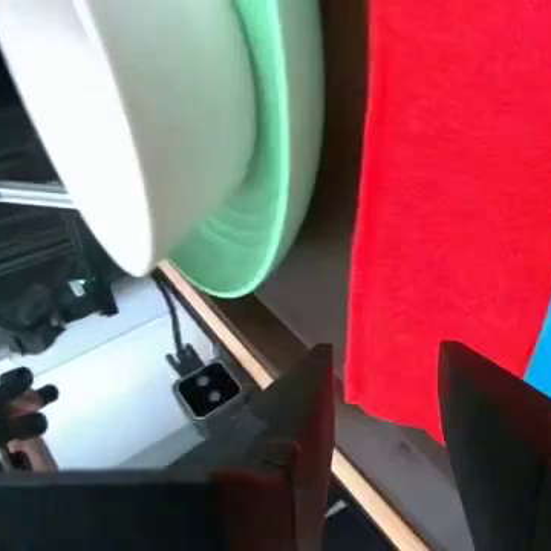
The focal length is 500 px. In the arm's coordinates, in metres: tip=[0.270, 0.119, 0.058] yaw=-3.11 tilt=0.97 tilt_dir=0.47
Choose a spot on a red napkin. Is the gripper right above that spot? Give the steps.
Red napkin: at (489, 68)
Going straight down, the gripper lands at: (532, 266)
Offset right in the picture ≈ -0.027 m
Offset up in the picture ≈ 0.045 m
Picture right, in the arm's axes = (cos(yaw), sin(yaw)) = (cos(-3.11), sin(-3.11)) = (-1.000, -0.032)
Picture up, in the arm's axes = (-sin(yaw), cos(yaw)) = (0.032, -1.000)
Move = offset right × picture right + offset up × picture up = -0.027 × (-1.000, -0.032) + 0.045 × (0.032, -1.000) = (0.028, -0.044) m
New position = tip + move = (0.270, 0.119) + (0.028, -0.044) = (0.298, 0.075) m
Length of the move = √(0.028² + (-0.044)²) = 0.052 m
Lined up (within 0.02 m)? 0.052 ≥ 0.02, so no
